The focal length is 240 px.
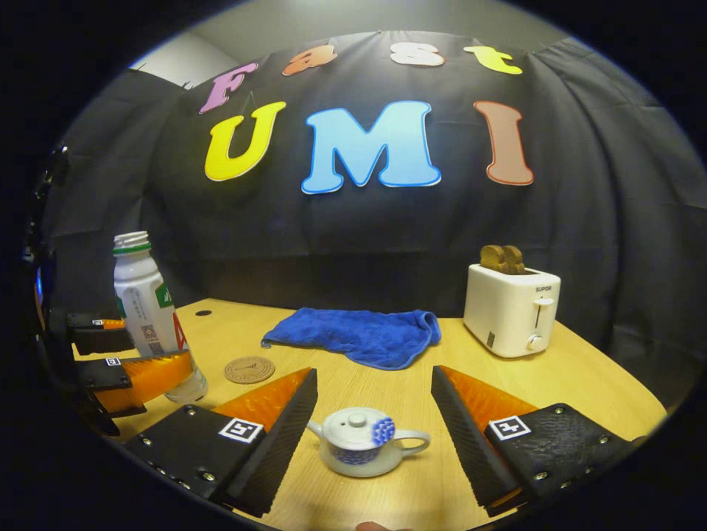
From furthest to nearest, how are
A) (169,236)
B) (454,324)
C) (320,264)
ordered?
(169,236), (320,264), (454,324)

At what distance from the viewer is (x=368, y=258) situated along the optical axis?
0.629 m

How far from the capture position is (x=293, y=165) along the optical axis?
64.4cm

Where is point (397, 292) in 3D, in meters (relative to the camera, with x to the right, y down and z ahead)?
(0.118, 0.083, 0.626)

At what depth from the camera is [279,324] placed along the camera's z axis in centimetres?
51.6

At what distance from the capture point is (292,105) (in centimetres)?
62.6

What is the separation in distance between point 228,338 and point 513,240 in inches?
30.65

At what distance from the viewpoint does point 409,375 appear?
332 mm

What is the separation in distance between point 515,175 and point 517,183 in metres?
0.028

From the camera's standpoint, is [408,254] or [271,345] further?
[408,254]

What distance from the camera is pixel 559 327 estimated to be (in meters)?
0.386

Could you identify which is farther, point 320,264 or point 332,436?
point 320,264

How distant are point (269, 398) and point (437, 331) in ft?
1.378

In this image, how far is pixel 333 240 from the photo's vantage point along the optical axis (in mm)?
642

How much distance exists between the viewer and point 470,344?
1.364 feet

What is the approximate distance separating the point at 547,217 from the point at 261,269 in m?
0.891

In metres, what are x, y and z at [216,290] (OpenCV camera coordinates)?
(-0.512, 0.103, 0.770)

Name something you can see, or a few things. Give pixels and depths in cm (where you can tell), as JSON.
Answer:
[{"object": "bottle", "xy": [143, 295]}, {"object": "wooden table", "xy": [558, 384]}, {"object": "blue towel", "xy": [356, 335], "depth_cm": 44.9}, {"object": "white toaster", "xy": [511, 310], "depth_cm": 31.8}, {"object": "small white teapot", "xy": [361, 442], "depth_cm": 12.7}, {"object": "round brown coaster", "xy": [249, 369], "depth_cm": 33.6}]
